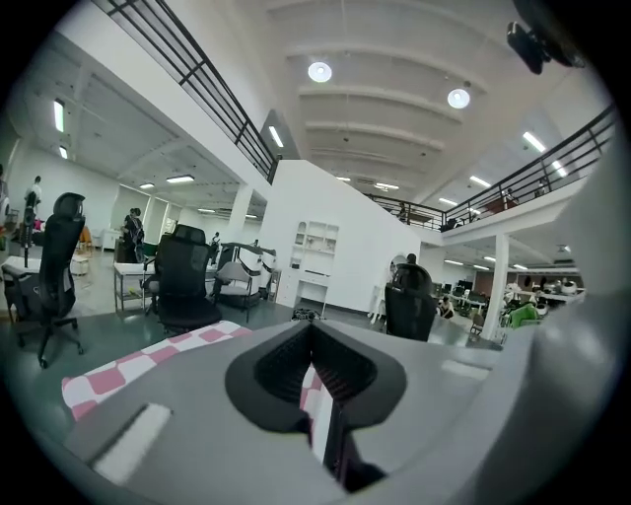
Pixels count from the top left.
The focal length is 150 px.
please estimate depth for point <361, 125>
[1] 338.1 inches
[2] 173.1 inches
2
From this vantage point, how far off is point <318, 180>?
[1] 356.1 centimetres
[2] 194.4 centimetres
1
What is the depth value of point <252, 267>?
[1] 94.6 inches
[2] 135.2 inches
1
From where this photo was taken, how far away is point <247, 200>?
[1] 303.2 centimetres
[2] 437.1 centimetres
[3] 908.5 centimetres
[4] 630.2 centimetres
1
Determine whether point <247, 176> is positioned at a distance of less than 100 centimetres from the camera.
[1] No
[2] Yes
1
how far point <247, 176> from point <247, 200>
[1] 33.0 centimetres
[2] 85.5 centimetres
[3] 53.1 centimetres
3
